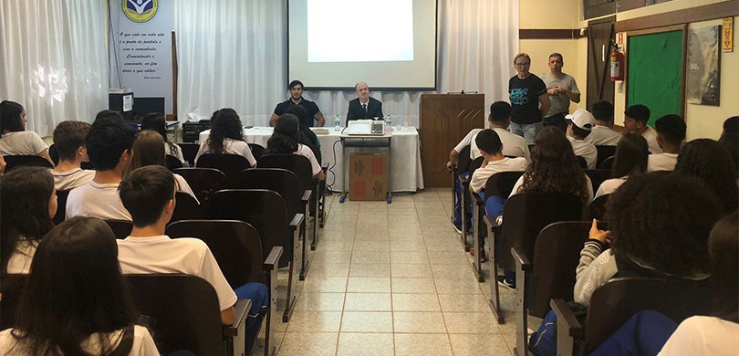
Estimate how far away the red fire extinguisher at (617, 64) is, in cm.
768.8
